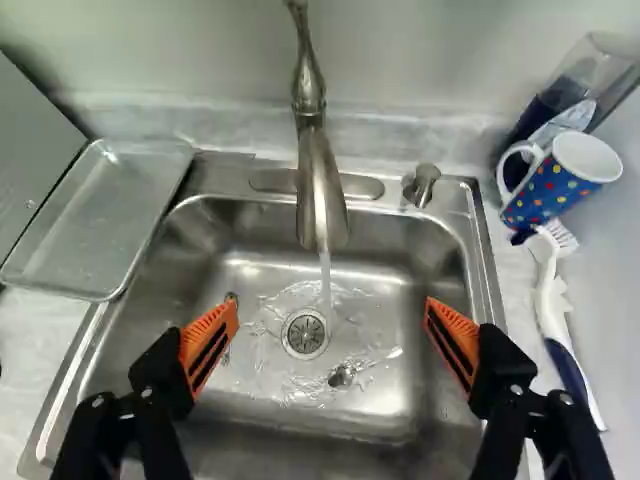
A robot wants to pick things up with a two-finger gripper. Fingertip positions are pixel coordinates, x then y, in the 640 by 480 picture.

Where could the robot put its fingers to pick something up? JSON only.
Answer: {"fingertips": [[405, 178], [438, 191]]}

